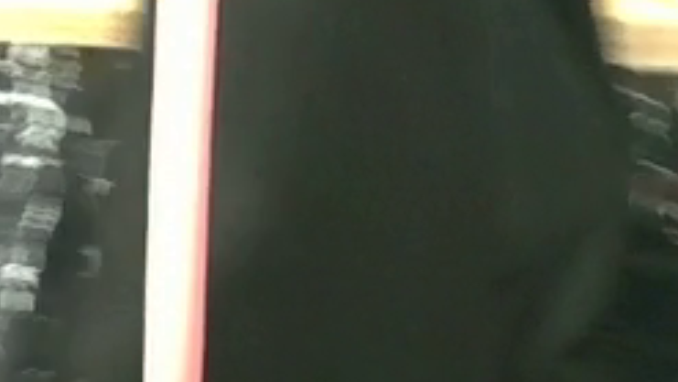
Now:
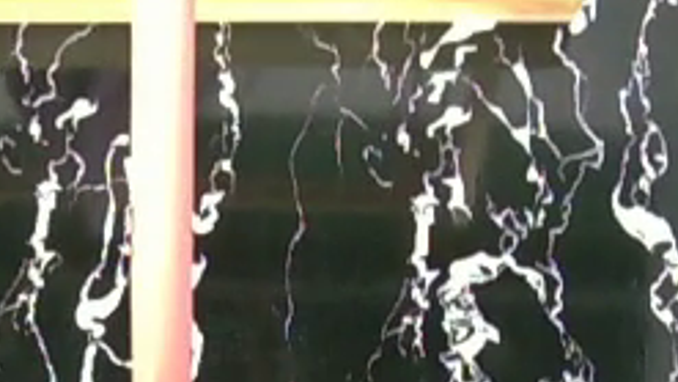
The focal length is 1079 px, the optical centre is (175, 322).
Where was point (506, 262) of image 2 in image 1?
out of view
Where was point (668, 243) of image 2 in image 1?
out of view
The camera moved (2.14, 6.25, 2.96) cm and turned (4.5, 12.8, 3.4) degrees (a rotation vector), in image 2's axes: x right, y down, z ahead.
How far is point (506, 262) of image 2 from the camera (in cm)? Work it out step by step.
Same point in image 1: out of view, so can't triangulate
Estimated depth ≈ 50.7 cm
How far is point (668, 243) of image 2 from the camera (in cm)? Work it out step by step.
Same point in image 1: out of view, so can't triangulate
Estimated depth ≈ 49.6 cm
